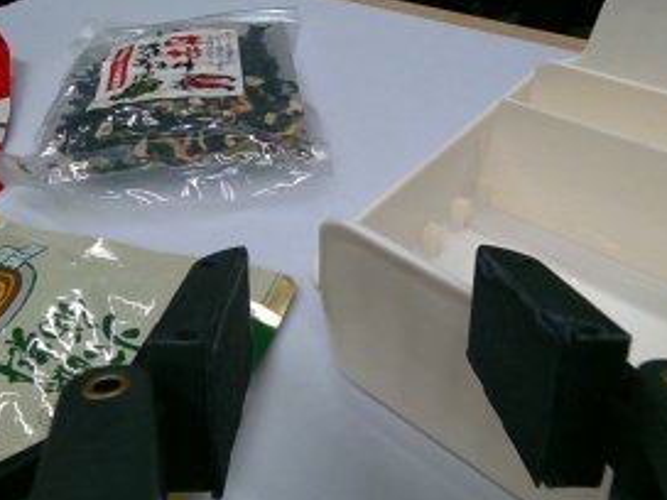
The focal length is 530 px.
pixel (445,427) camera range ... 17.7 centimetres
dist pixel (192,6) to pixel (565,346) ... 55.4 centimetres
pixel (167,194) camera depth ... 29.2 centimetres
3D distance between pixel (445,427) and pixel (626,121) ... 18.1 centimetres
